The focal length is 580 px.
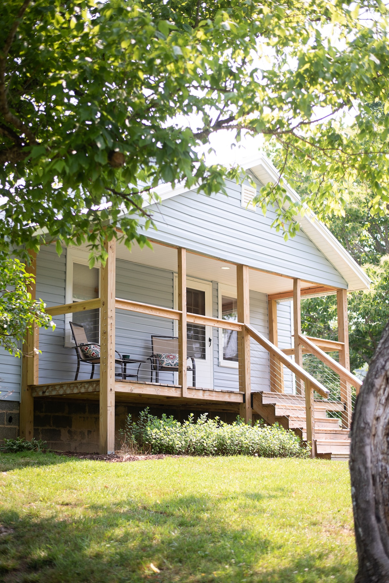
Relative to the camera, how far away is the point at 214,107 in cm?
506

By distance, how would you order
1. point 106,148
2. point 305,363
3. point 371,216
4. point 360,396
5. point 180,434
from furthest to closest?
1. point 371,216
2. point 305,363
3. point 180,434
4. point 106,148
5. point 360,396

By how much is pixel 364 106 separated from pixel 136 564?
457 centimetres

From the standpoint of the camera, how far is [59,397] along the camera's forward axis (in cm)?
1036

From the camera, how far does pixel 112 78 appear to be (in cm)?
452

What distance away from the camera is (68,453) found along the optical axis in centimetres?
891

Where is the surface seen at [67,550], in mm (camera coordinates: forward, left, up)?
(4211, 921, -1872)

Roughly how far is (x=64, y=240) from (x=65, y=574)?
2941mm

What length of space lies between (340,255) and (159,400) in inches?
208

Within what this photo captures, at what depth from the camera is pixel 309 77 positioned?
517cm

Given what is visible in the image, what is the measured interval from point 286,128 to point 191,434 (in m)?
4.95

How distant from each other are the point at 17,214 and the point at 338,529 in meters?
4.09

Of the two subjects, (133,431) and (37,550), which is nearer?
(37,550)

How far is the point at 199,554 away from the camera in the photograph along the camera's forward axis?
4117mm

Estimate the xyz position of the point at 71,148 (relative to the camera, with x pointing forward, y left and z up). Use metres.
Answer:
(3.99, 0.85, 0.98)

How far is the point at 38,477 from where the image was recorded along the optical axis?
21.0 ft

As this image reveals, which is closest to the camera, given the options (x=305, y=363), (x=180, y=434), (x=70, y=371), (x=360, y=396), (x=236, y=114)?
(x=360, y=396)

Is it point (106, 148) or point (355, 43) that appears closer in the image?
point (106, 148)

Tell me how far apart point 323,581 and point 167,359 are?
8.18m

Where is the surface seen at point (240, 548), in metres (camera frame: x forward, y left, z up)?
(4.20, -0.33, -1.85)

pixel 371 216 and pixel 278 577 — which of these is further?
pixel 371 216

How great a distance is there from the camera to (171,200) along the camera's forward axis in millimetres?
10469

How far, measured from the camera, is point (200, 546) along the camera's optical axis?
428 cm
